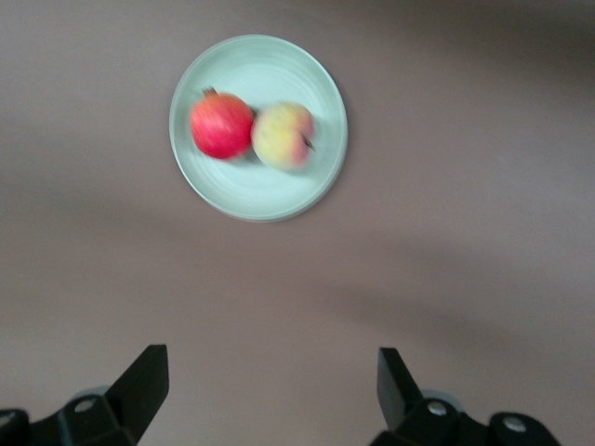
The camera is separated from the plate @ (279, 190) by 487 mm.
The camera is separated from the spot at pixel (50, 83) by 496 mm.
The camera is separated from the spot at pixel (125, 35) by 475 mm.
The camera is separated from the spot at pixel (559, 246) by 469 mm.
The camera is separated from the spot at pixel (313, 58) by 442 mm.
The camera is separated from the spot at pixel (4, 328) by 576 mm.
